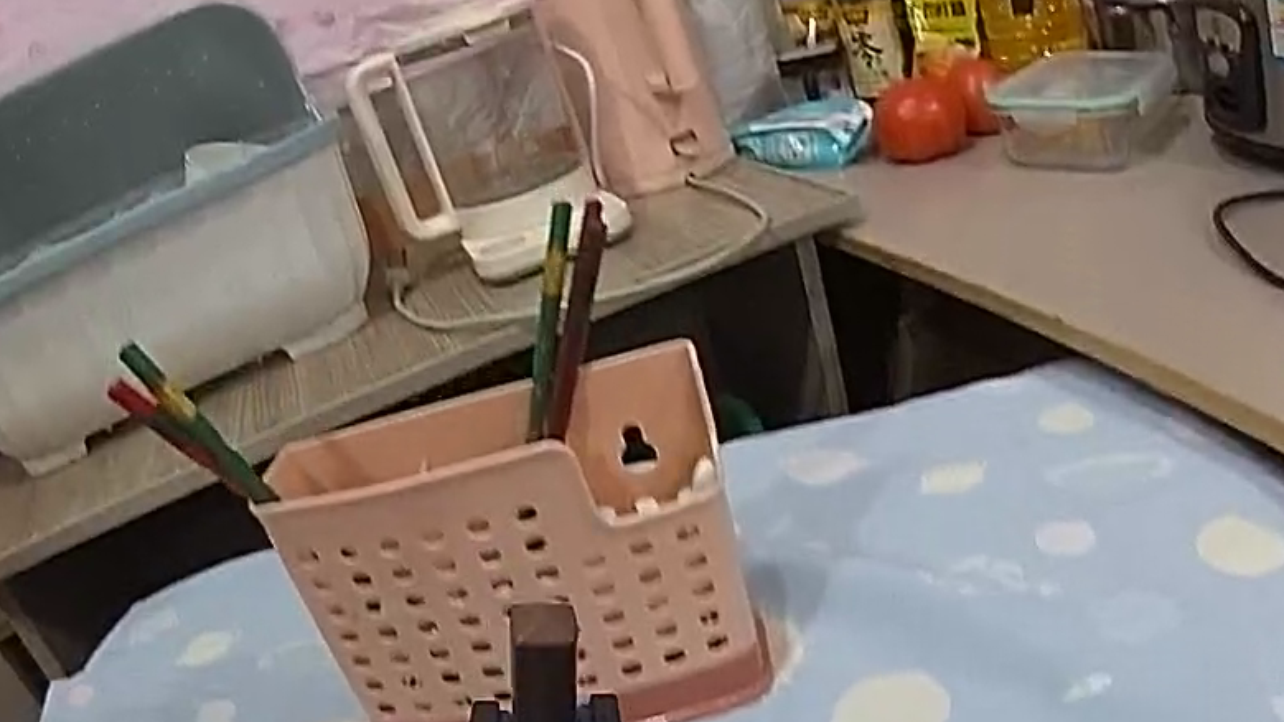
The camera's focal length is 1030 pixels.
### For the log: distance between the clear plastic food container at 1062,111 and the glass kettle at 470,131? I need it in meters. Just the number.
0.570

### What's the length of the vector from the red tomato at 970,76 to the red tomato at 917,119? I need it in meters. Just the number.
0.093

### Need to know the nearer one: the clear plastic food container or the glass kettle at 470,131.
clear plastic food container

